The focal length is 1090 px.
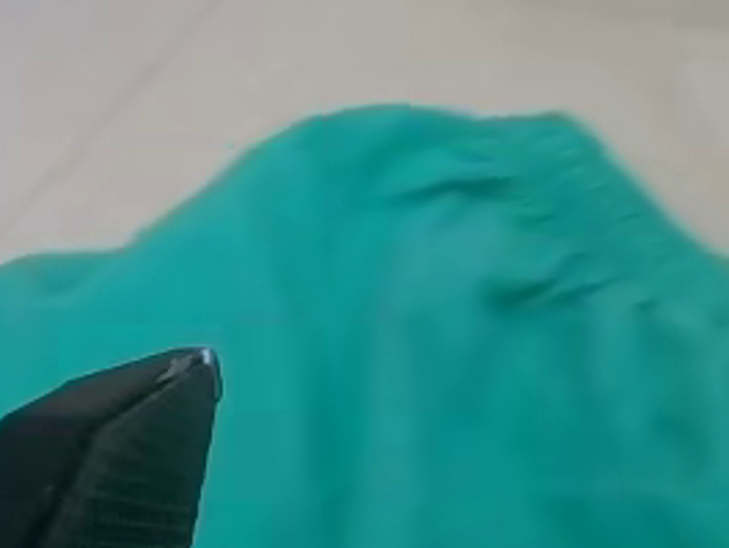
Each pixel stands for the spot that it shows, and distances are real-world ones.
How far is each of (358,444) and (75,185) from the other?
160 mm

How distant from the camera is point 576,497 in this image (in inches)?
8.57

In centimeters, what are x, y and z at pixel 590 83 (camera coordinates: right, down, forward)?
(7.6, -6.4, 35.9)

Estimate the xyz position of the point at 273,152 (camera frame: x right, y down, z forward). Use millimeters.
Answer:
(-24, -33, 303)

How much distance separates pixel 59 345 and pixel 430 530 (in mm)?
108

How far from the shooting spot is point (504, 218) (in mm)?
283

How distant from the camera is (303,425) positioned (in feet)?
0.79

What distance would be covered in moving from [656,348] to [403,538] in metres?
0.08

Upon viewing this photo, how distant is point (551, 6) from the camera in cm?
39.9

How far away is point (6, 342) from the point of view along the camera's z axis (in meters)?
0.28

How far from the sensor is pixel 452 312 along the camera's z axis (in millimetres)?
258

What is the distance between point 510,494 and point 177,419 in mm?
139

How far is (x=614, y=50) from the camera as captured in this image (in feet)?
1.22

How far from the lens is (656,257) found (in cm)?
27.3

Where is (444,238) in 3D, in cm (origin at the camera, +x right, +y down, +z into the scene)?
(2.1, -0.9, 27.7)

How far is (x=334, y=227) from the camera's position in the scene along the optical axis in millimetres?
287
